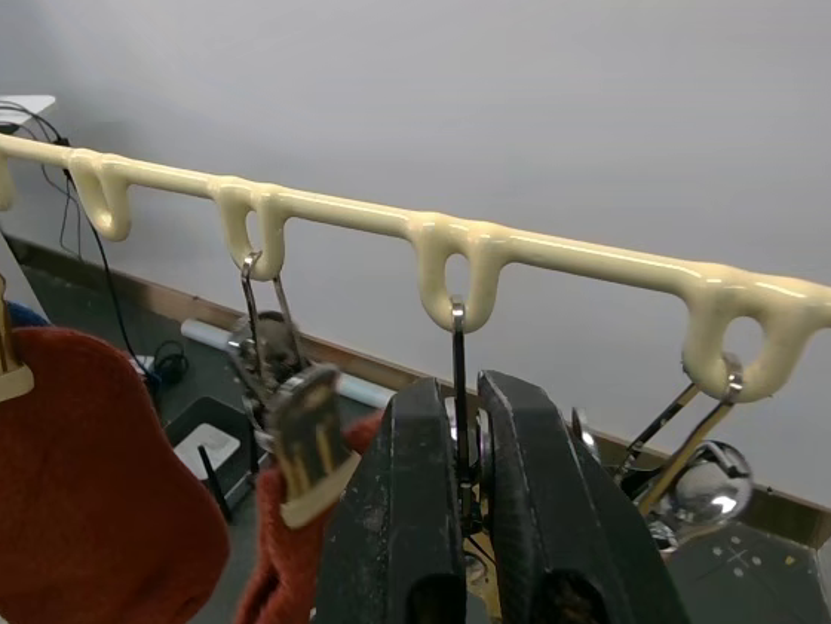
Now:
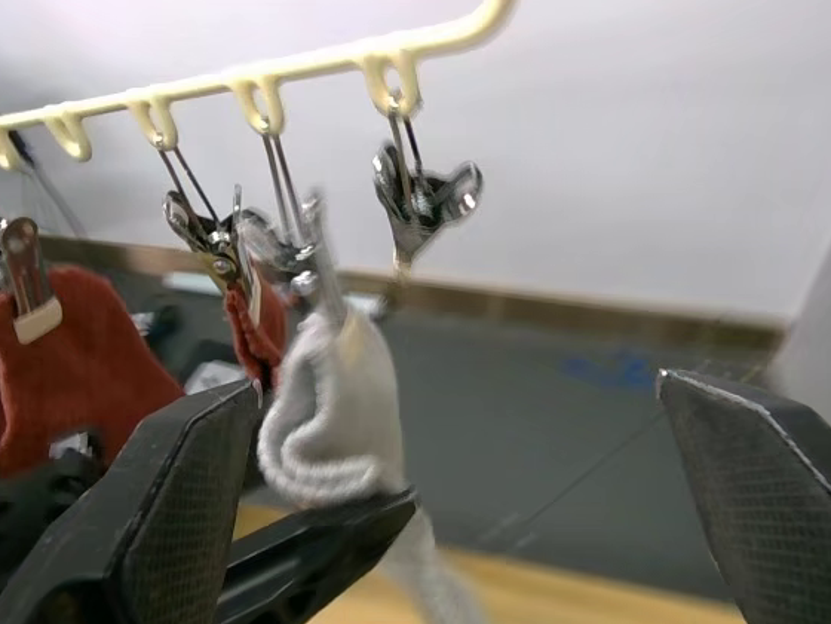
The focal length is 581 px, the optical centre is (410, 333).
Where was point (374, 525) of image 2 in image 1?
moved
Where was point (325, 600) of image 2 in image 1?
out of view
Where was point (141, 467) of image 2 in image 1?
on the gripper
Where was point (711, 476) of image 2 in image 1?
on the gripper
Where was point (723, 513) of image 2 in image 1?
on the gripper
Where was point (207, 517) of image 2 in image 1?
on the gripper
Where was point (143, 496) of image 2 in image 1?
on the gripper
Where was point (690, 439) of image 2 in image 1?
on the gripper
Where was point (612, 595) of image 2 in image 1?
out of view
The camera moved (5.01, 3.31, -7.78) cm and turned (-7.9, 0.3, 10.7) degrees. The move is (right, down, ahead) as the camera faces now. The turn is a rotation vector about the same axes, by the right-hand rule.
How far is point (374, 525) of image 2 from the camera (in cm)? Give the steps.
In image 1: it moved, so can't triangulate
Depth by eye ≈ 14.3 cm
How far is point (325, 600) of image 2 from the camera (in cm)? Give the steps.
In image 1: out of view, so can't triangulate
Depth by eye ≈ 13.9 cm
